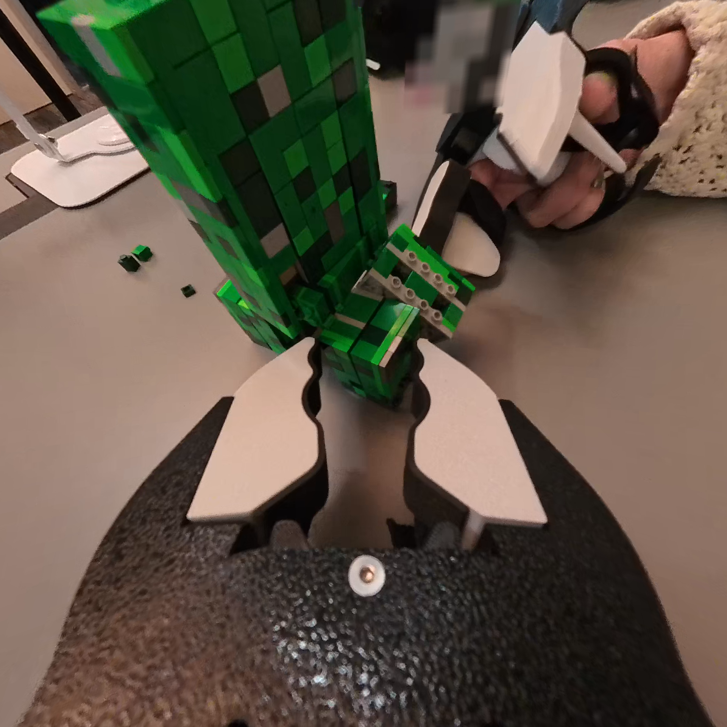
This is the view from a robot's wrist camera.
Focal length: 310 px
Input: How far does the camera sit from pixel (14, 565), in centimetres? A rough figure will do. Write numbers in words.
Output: fourteen centimetres
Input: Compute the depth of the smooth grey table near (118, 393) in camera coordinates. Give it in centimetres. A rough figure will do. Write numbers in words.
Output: nineteen centimetres
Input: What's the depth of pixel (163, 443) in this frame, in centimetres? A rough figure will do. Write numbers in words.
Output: seventeen centimetres
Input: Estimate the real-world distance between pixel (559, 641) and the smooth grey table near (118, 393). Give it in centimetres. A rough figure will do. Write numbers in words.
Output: twenty-three centimetres
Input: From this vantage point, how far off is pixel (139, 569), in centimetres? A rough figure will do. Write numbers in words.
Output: five centimetres
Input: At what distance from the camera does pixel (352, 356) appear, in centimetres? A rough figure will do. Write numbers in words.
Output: twelve centimetres
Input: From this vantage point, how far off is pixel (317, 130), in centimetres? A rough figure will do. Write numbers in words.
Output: nine centimetres
